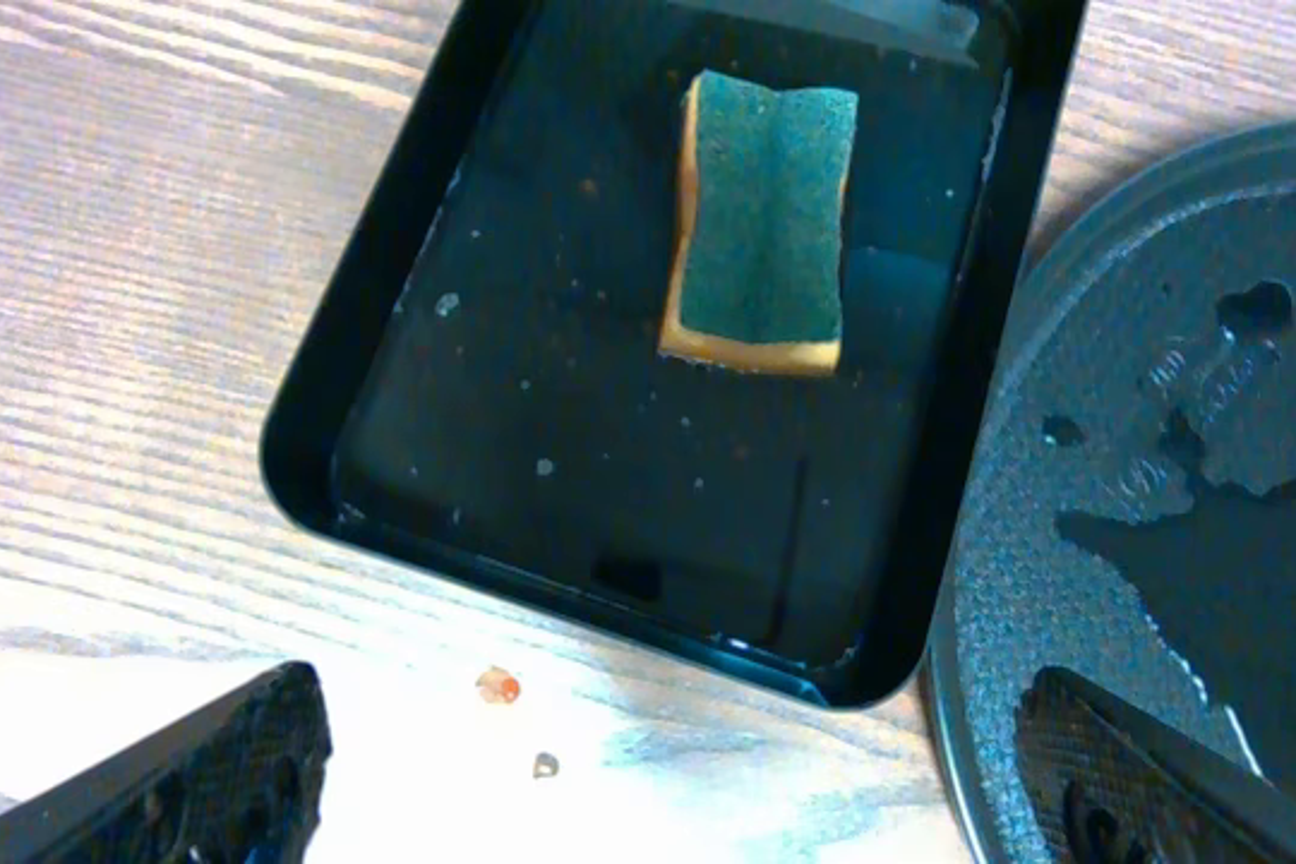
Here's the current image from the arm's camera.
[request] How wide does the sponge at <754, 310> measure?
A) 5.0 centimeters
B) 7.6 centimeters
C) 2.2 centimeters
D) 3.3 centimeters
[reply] A) 5.0 centimeters
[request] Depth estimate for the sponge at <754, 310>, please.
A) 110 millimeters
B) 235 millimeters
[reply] B) 235 millimeters
